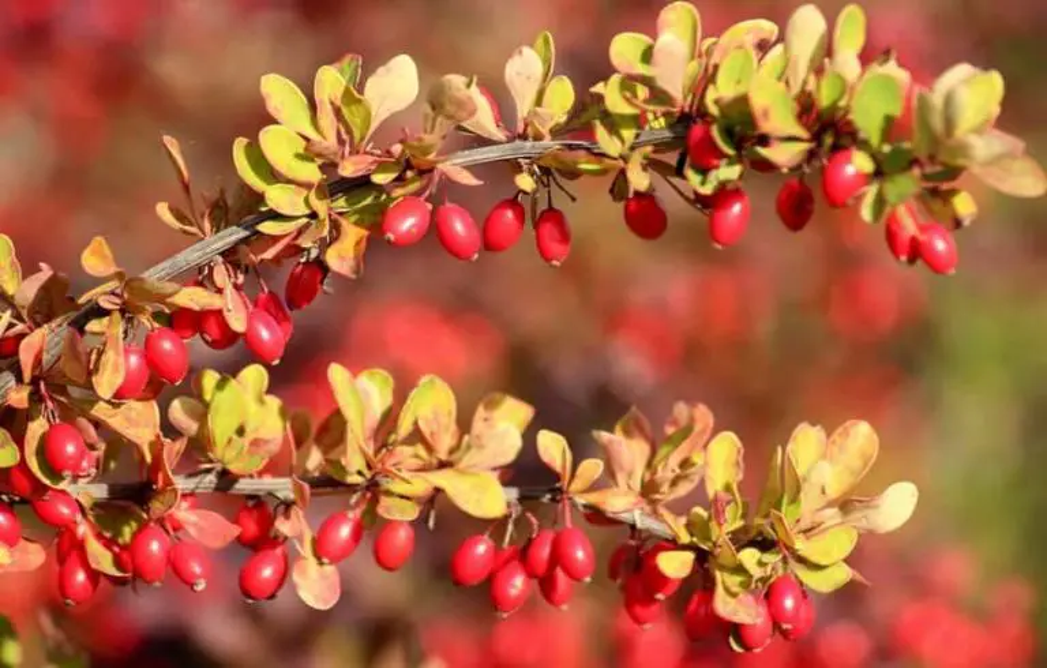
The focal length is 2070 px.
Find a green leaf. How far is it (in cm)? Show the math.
Pixel: (471, 491)
Endpoints: (417, 473), (507, 507)
Apparent span = √((507 − 417)² + (507 − 473)²) = 96 px
Physical span ≈ 1.9 cm
Distance from the camera = focal length × physical span ÷ apparent span = 2070 × 1.9 ÷ 96 = 41.0 cm
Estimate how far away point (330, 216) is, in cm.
39.5
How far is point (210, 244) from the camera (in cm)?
39.0
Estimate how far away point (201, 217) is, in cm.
40.6
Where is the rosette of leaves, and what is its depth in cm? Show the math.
Pixel: (232, 419)
Endpoints: (177, 397), (281, 445)
Apparent span = √((281 − 177)² + (445 − 397)²) = 115 px
Physical span ≈ 2.3 cm
Distance from the camera = focal length × physical span ÷ apparent span = 2070 × 2.3 ÷ 115 = 41.4 cm
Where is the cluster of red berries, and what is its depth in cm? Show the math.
Pixel: (471, 233)
Endpoints: (382, 221), (570, 236)
Apparent span = √((570 − 382)² + (236 − 221)²) = 189 px
Physical span ≈ 3.7 cm
Distance from the camera = focal length × physical span ÷ apparent span = 2070 × 3.7 ÷ 189 = 40.5 cm
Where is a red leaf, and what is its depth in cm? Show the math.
Pixel: (207, 526)
Endpoints: (171, 511), (235, 539)
Apparent span = √((235 − 171)² + (539 − 511)²) = 70 px
Physical span ≈ 1.4 cm
Distance from the camera = focal length × physical span ÷ apparent span = 2070 × 1.4 ÷ 70 = 41.4 cm
